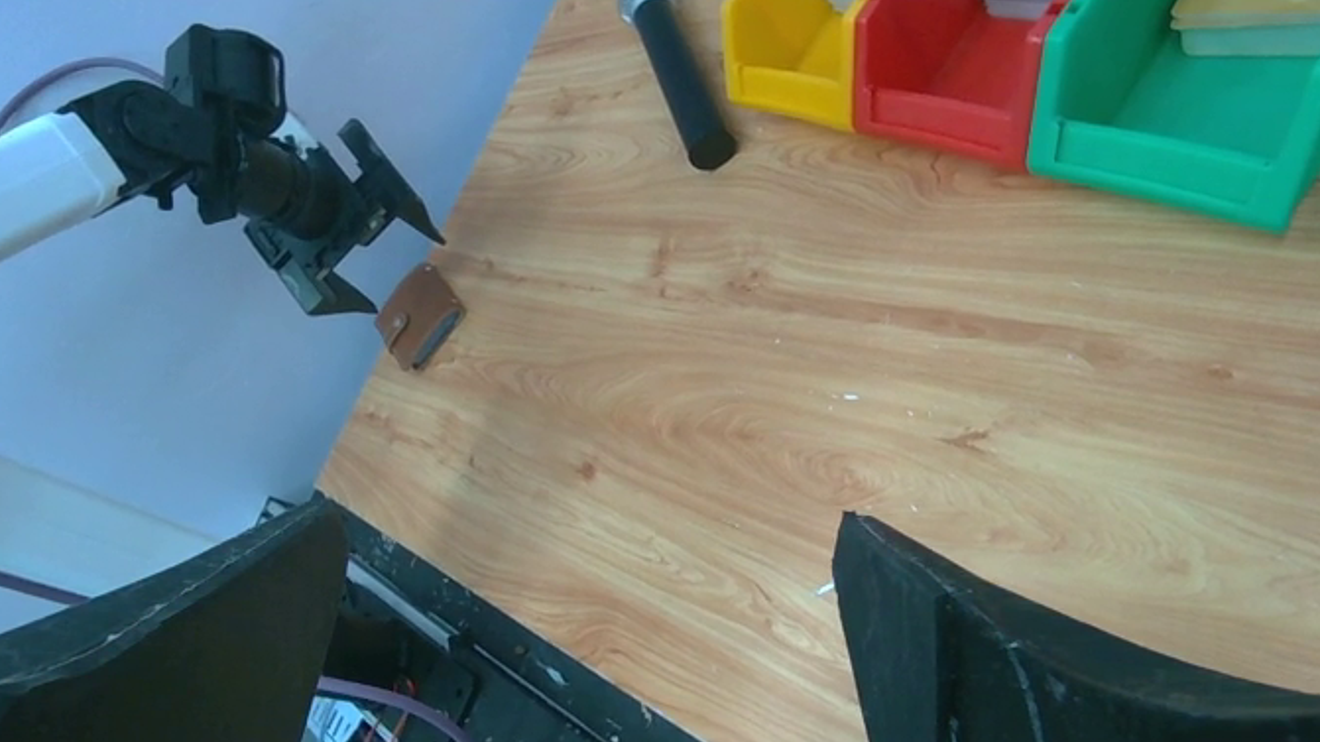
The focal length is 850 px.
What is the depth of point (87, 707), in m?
0.078
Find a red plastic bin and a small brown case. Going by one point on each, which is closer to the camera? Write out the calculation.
Red plastic bin: at (943, 58), depth ~ 52.2 cm
Small brown case: at (421, 313), depth ~ 79.2 cm
Comparison: 52.2 < 79.2
Answer: red plastic bin
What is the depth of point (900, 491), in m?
0.447
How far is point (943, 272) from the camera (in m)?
0.479
